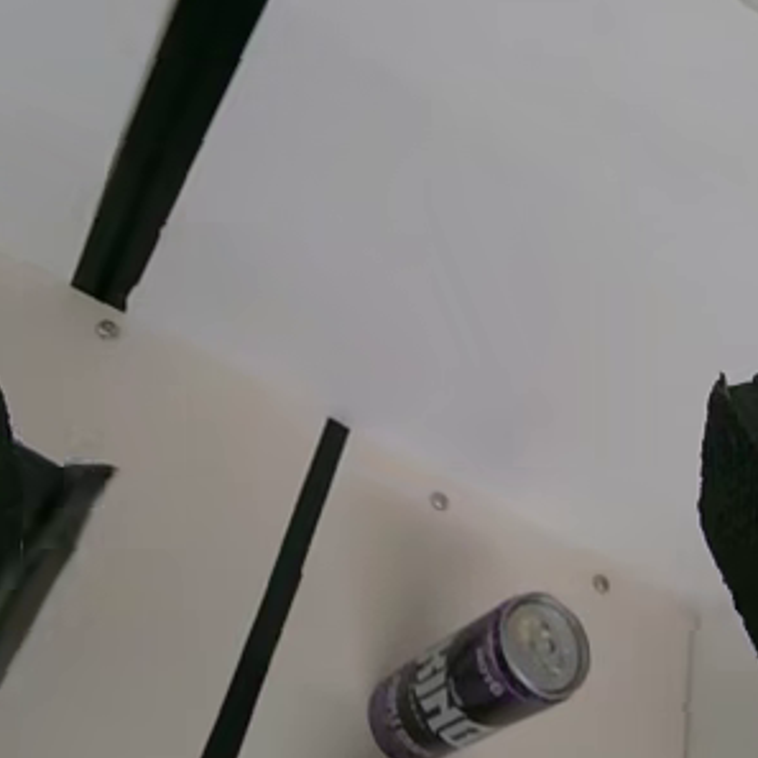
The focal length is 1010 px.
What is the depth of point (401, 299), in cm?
61.3
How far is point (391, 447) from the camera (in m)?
0.718
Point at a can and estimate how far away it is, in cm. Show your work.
Position in the image: (519, 662)
Edge pixels: (449, 636), (504, 725)
Span in pixels = sqrt((504 - 449)^2 + (725 - 636)^2) = 105 px
Physical span ≈ 5.3 cm
Depth = focal length * physical span / span in pixels = 1010 * 5.3 / 105 = 51.0 cm
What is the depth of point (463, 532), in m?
0.712
